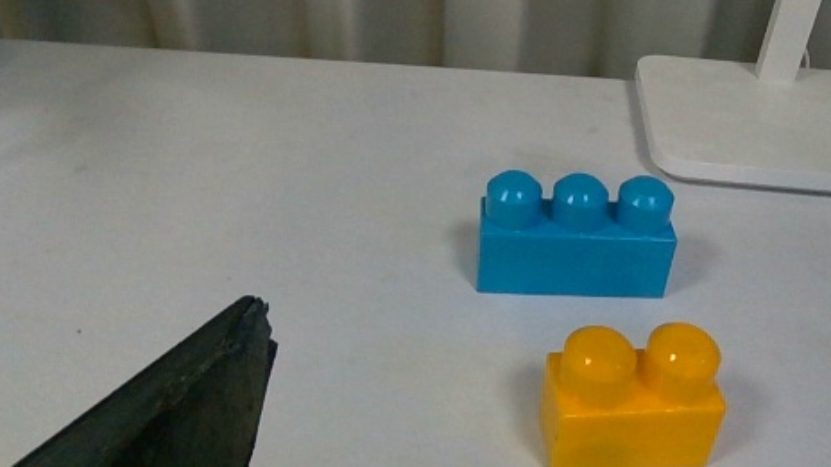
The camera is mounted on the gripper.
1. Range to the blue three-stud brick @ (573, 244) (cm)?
35.4 centimetres
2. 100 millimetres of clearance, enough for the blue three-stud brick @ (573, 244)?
Yes
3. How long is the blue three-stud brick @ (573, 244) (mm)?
97 millimetres
